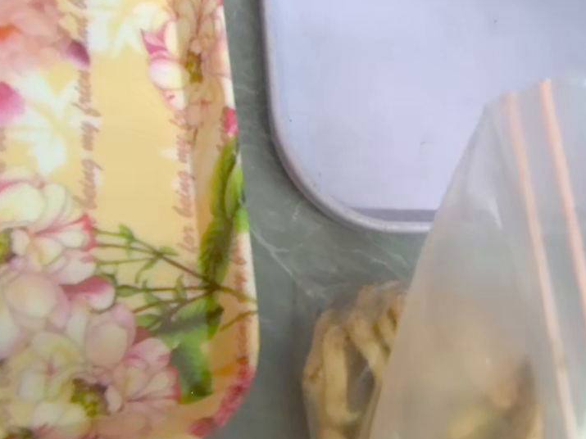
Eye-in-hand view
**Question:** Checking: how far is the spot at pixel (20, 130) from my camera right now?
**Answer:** It's 15.4 centimetres away.

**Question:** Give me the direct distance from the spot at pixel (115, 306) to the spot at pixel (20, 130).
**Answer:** About 4.7 centimetres.

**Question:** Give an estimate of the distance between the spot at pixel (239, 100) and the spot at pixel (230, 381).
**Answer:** Roughly 8.0 centimetres in a straight line.

